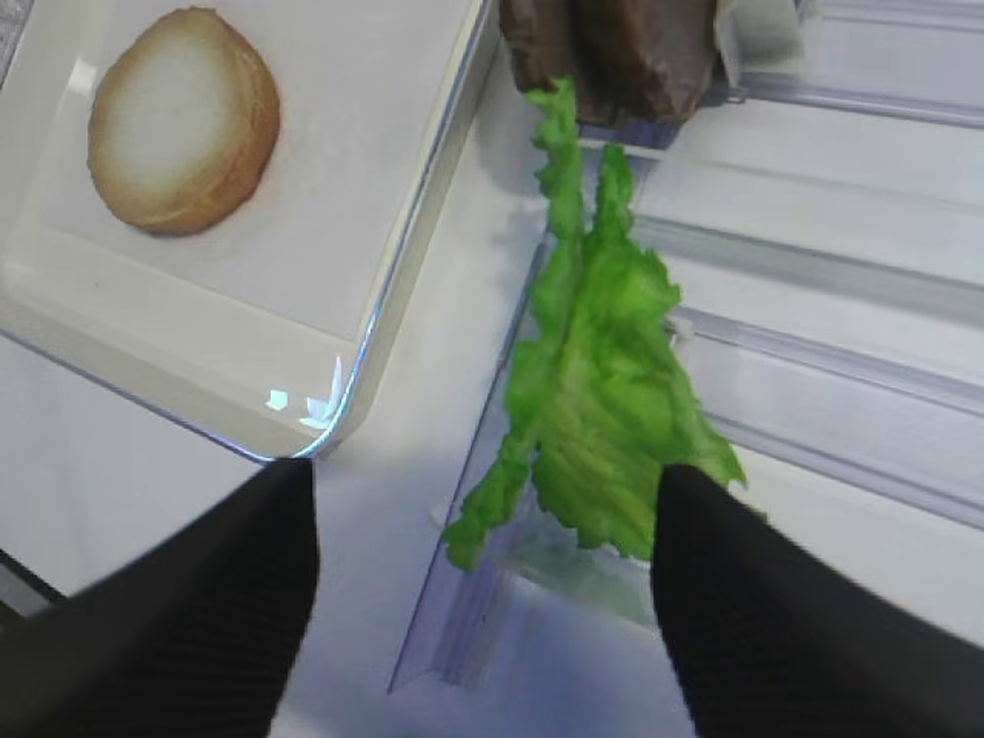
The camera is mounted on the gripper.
The forward offset of the lettuce from the gripper's fingertips along the gripper's pointing direction is 4.3cm.
Lining my fingers up with the lettuce takes a sideways move of 2.4cm to the right.
